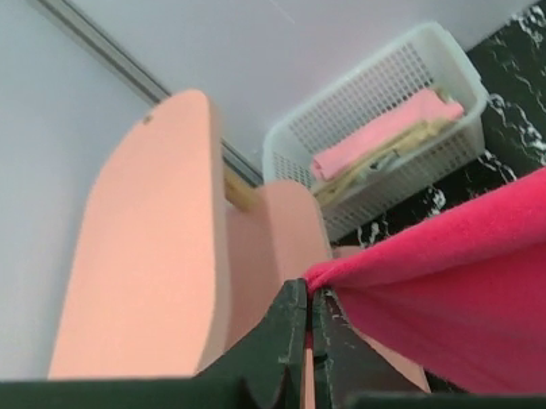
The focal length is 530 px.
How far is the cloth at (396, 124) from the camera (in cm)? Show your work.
Actual size ~ 23.9 cm
Endpoints: (311, 166), (446, 101)
Size in the image = sqrt((446 - 311)**2 + (166 - 101)**2) = 150 px
Depth = focal length * actual size / size in the image = 530 * 23.9 / 150 = 84.4 cm
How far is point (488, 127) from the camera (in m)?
0.769
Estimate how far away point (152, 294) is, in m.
0.375
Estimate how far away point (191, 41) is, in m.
0.792
